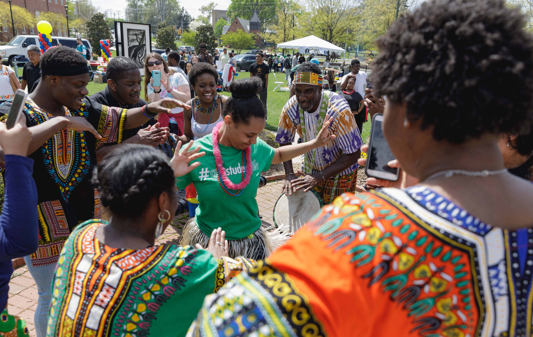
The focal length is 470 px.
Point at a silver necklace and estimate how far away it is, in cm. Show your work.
Location: (466, 173)
Endpoints: (423, 180), (507, 170)
Span in the image = √((507 − 423)² + (180 − 170)²) = 85 px
Physical span ≈ 15.5 cm
Depth = focal length × physical span ÷ span in the image = 470 × 15.5 ÷ 85 = 85.7 cm
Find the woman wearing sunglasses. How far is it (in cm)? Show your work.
Location: (166, 90)
Endpoints: (153, 53), (180, 135)
Span in the image = √((180 − 153)² + (135 − 53)²) = 86 px
Physical span ≈ 65.3 cm
Depth = focal length × physical span ÷ span in the image = 470 × 65.3 ÷ 86 = 356.9 cm
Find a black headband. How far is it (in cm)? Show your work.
Location: (65, 70)
Endpoints: (40, 71), (88, 69)
Span in the image = √((88 − 40)² + (71 − 69)²) = 48 px
Physical span ≈ 17.7 cm
Depth = focal length × physical span ÷ span in the image = 470 × 17.7 ÷ 48 = 173.3 cm
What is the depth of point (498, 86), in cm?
82.5
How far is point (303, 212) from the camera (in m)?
2.174
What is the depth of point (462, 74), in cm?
82.1
